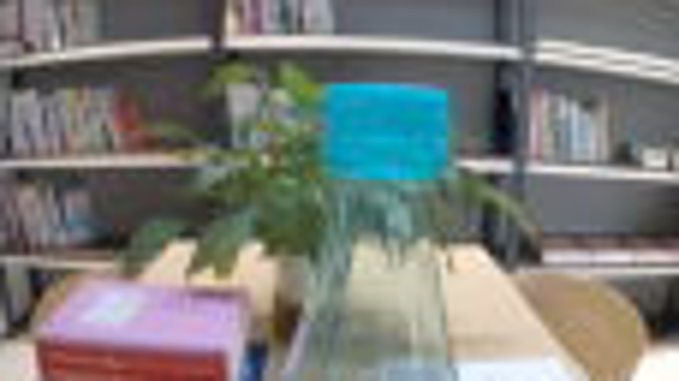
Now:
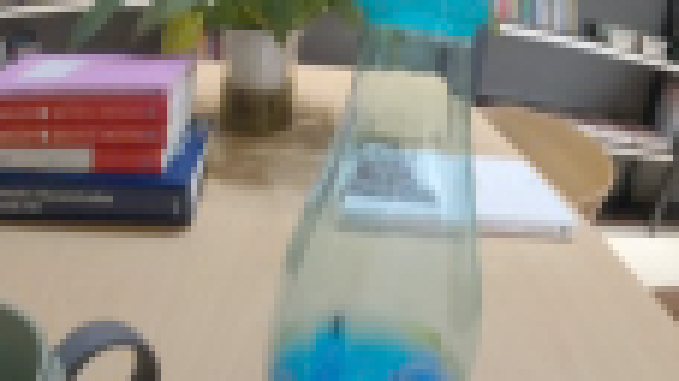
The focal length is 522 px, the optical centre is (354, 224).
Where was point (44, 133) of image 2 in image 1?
[115, 379]
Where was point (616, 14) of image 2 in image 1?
[647, 134]
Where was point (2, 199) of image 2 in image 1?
out of view
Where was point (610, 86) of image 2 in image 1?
[648, 208]
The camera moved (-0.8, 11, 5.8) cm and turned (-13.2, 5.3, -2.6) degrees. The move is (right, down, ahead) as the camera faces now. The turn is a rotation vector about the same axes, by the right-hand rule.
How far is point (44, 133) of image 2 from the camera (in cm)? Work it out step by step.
In image 1: (115, 379)
Lens distortion: too large to triangulate
Estimated depth ≈ 38.0 cm
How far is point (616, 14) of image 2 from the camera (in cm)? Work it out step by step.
In image 1: (647, 134)
Lens distortion: too large to triangulate
Estimated depth ≈ 198.9 cm
